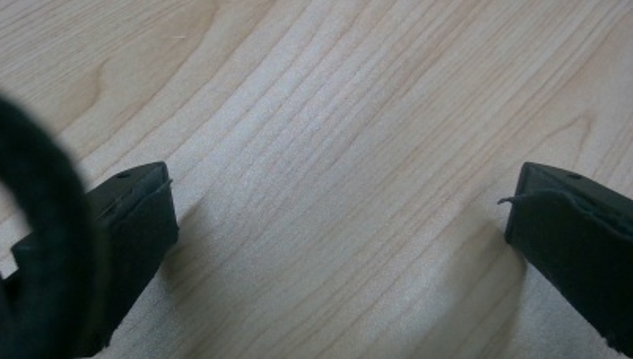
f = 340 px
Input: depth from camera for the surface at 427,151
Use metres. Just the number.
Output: 0.108
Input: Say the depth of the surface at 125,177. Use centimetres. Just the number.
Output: 7.6
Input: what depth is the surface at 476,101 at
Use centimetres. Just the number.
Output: 11.5
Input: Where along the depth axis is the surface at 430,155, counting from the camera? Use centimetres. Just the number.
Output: 10.7
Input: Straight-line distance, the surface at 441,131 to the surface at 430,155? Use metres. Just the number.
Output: 0.010
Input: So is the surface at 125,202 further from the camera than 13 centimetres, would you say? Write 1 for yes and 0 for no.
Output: 0
